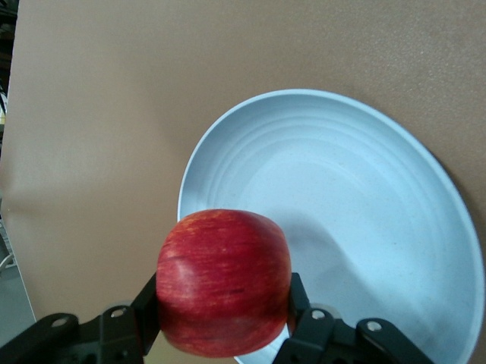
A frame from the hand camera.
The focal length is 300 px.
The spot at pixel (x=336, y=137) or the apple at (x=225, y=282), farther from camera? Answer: the spot at pixel (x=336, y=137)
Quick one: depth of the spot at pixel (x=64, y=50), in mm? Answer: 414 millimetres
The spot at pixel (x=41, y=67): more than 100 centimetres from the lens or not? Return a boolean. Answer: false
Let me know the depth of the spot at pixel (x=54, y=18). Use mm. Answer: 423 millimetres
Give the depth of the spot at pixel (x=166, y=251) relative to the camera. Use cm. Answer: 13.4 centimetres
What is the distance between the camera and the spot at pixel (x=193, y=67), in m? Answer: 0.252 metres
